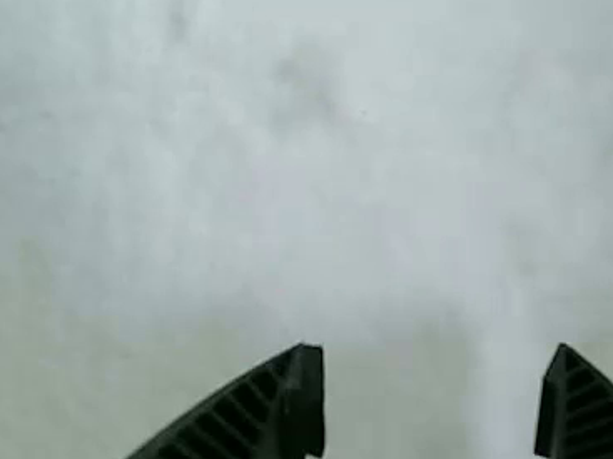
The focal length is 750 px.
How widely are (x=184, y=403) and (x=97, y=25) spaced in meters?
0.09

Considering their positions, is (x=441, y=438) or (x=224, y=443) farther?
(x=441, y=438)

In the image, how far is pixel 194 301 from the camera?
0.541 ft

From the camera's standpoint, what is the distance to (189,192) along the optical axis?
172 mm

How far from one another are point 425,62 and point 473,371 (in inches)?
2.69

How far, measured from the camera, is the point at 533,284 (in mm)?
150

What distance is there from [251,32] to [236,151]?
2.9 cm

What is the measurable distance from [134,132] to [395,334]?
0.08 metres

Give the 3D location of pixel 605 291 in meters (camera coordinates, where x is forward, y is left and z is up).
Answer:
(0.147, -0.060, -0.012)

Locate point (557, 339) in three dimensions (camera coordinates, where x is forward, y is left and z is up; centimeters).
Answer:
(14.6, -5.0, -2.2)

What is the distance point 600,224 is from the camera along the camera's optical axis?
0.492ft

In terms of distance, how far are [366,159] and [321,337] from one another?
0.04 meters

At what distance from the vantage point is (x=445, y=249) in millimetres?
156

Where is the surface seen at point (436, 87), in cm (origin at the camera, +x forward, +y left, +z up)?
(16.5, -2.9, 3.1)

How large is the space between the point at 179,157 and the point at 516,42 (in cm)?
7.9

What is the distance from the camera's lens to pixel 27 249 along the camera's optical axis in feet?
0.58

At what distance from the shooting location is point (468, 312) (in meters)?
0.15

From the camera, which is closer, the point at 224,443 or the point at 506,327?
the point at 224,443

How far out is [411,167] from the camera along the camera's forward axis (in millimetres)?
162

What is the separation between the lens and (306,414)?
0.392ft
